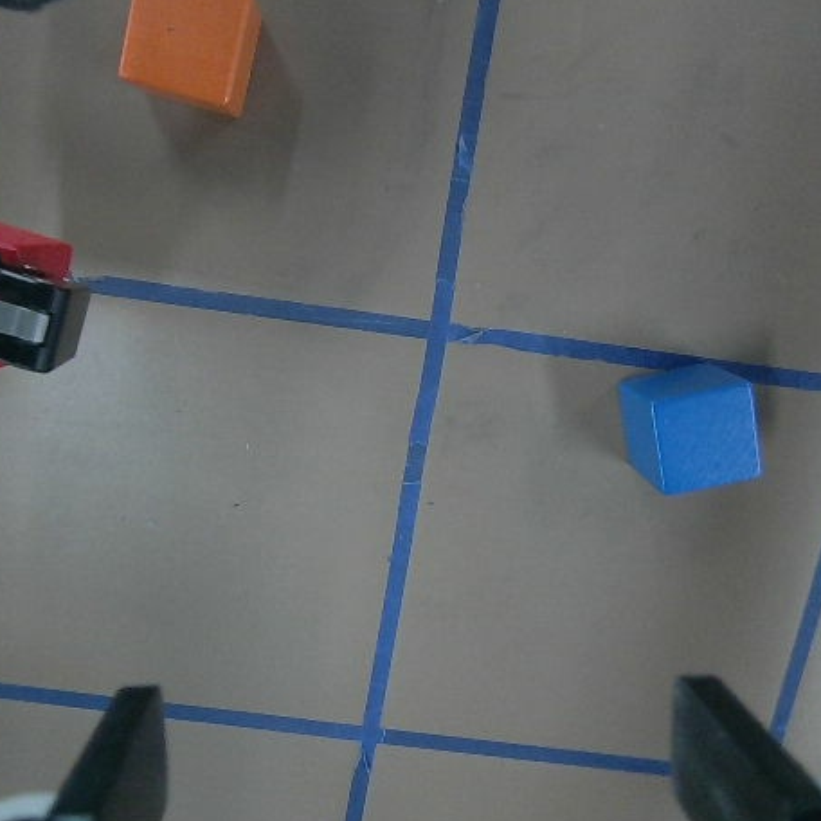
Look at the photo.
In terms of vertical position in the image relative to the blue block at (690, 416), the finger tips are further down.
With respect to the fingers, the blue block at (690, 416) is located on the right.
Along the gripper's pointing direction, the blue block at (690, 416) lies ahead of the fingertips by 10 inches.
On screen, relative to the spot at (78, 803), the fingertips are higher.
